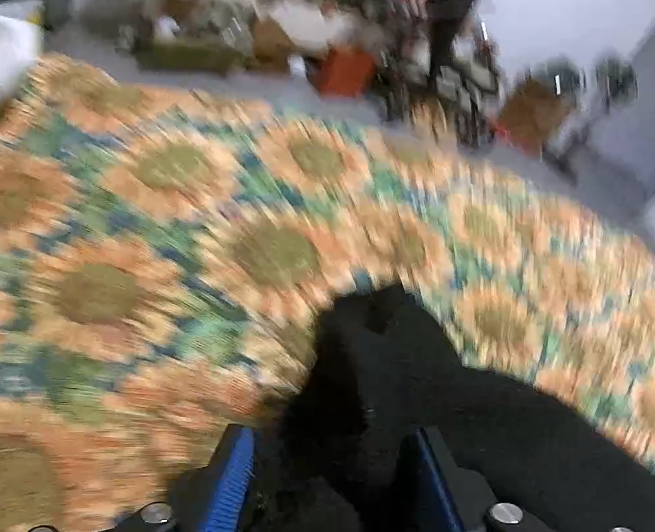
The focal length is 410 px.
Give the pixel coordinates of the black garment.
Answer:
(375, 381)

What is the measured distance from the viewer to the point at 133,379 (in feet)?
0.458

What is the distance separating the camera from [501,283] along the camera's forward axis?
0.856 ft

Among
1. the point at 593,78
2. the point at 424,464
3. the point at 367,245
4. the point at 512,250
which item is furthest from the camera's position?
the point at 593,78

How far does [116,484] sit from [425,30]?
1876mm

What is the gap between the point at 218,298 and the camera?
17.5cm

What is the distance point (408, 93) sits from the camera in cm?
177.8

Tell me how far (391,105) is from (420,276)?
5.618 ft

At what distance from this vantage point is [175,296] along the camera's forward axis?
0.168 m

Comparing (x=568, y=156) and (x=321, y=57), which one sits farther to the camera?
(x=568, y=156)

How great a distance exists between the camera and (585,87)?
221.9 centimetres

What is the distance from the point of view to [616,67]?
2.023 m

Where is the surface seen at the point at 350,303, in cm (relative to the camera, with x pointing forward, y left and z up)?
(19.4, -1.1, -1.8)

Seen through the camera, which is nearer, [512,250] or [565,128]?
[512,250]

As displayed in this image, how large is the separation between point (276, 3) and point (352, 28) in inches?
14.48

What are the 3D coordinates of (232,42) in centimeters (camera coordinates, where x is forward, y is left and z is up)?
(144.2, 37.7, 91.8)

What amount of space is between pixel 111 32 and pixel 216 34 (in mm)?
707

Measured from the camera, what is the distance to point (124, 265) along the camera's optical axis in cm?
16.8
